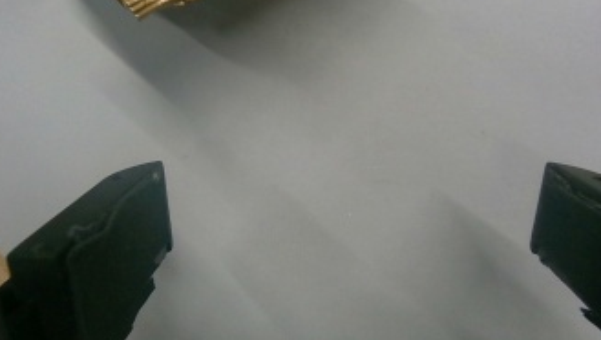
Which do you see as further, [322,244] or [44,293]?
[322,244]

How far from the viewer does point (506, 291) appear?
4.34 inches

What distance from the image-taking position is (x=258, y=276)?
0.117m

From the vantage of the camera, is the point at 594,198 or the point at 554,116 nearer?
the point at 594,198

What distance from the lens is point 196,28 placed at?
0.499ft

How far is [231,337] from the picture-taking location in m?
0.111

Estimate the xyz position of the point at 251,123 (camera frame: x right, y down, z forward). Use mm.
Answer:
(-17, -16, 135)

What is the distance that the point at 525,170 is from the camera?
122 millimetres

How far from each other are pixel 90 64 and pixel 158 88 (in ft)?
0.098

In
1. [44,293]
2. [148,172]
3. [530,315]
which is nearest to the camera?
[44,293]

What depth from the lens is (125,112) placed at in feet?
0.461

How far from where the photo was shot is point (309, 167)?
128mm

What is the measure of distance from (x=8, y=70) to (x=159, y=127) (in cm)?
6.7

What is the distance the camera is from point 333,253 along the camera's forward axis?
0.118 metres

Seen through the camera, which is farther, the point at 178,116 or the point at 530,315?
the point at 178,116

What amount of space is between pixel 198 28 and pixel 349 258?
10.3 cm

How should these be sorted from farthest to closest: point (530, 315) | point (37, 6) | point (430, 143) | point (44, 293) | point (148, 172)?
point (37, 6) > point (430, 143) > point (530, 315) > point (148, 172) > point (44, 293)

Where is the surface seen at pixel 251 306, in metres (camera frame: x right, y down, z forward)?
(-0.014, 0.038, 0.114)

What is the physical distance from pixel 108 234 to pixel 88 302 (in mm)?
11

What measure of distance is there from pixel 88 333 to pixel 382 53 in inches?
4.77

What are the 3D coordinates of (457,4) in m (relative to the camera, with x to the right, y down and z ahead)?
(0.060, -0.064, 0.148)

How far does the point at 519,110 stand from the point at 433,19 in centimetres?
4.7

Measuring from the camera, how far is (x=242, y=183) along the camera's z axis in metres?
0.128
